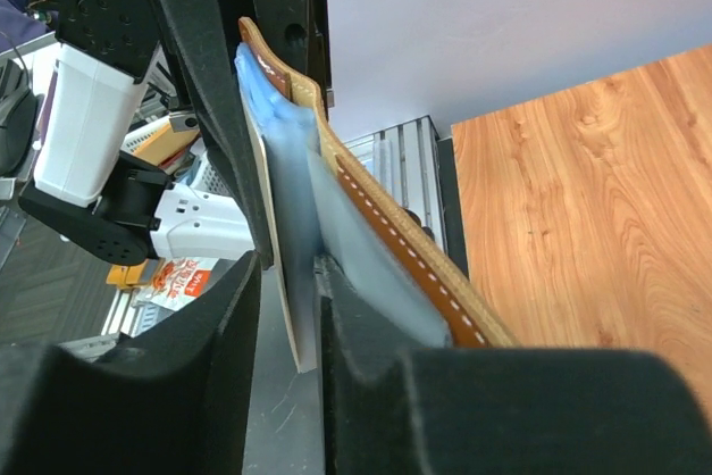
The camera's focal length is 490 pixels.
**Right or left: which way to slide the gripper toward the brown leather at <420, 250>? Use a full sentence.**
In the photo, the brown leather at <420, 250> is found to the right of the gripper.

